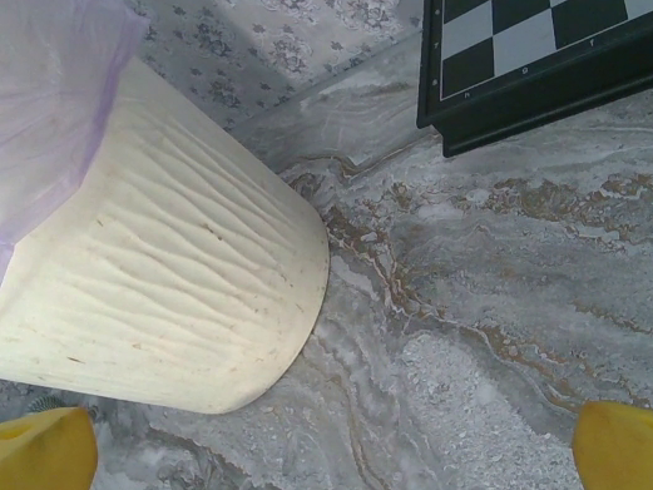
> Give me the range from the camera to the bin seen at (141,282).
Somewhere near 28.3 centimeters.
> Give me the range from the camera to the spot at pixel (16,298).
Somewhere near 24.5 centimeters.
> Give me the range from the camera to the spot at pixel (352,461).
Somewhere near 31.5 centimeters.
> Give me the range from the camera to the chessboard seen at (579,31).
Somewhere near 29.4 centimeters.
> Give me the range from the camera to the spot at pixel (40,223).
Somewhere near 23.0 centimeters.
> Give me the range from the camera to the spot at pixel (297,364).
Somewhere near 38.6 centimeters.
